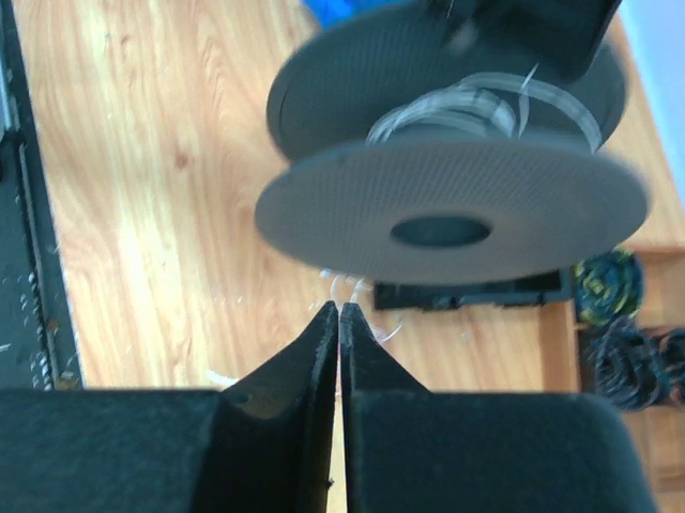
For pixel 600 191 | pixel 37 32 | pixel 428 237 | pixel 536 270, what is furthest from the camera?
pixel 37 32

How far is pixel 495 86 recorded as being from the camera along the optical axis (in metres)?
0.201

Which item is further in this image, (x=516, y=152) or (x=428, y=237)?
(x=428, y=237)

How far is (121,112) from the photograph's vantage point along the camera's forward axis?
1.431 ft

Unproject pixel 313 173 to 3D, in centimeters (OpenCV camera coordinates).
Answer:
(-1.2, -3.4, 18.9)

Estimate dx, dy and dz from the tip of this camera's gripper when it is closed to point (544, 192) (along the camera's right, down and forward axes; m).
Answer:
(0.086, -0.046, 0.043)

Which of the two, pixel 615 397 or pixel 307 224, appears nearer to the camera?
pixel 307 224

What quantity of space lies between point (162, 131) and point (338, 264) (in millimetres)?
258

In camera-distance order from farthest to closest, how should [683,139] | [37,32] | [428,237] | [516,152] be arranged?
1. [683,139]
2. [37,32]
3. [428,237]
4. [516,152]

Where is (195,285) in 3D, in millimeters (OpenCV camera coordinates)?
(-134, 27, 427)

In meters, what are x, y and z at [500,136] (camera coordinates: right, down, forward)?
(0.056, -0.043, 0.160)

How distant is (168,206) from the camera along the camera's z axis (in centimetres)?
43.3

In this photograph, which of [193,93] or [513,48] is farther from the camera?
[193,93]

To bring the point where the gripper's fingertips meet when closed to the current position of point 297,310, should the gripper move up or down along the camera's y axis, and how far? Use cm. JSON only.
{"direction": "down", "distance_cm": 3.3}

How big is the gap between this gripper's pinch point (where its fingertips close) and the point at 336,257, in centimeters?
13.2

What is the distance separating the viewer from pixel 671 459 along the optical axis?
0.506 m

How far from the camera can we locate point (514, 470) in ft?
0.099

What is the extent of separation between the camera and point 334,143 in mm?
250

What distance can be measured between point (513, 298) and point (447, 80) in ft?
0.857

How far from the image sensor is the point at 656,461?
502 mm

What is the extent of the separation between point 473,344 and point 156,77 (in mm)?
415

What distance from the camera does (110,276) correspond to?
0.412 metres

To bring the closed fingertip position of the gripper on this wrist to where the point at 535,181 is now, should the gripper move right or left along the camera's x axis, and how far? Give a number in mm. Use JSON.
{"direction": "right", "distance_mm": 78}

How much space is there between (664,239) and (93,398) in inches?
26.53

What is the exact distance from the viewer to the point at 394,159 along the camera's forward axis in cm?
17.7

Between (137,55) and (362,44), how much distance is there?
344 mm

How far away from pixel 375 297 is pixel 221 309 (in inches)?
5.62
